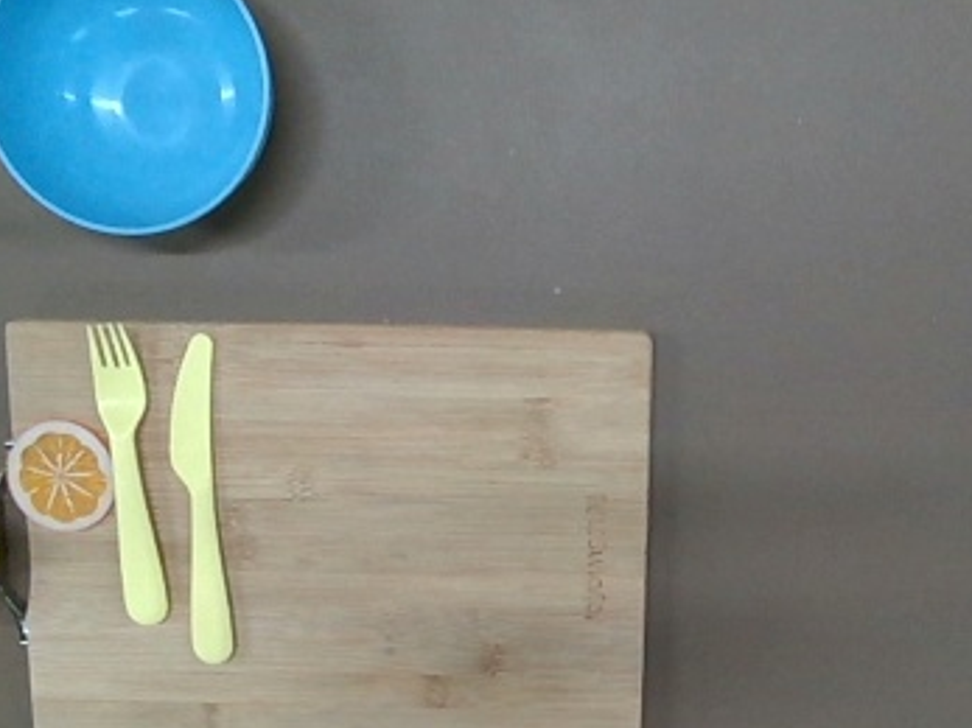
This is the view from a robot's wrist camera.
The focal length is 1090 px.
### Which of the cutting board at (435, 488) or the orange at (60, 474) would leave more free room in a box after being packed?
the orange

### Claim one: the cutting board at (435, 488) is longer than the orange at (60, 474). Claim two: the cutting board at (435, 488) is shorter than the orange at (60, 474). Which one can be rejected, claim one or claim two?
claim two

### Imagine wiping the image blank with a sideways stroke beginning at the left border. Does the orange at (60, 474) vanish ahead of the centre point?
yes

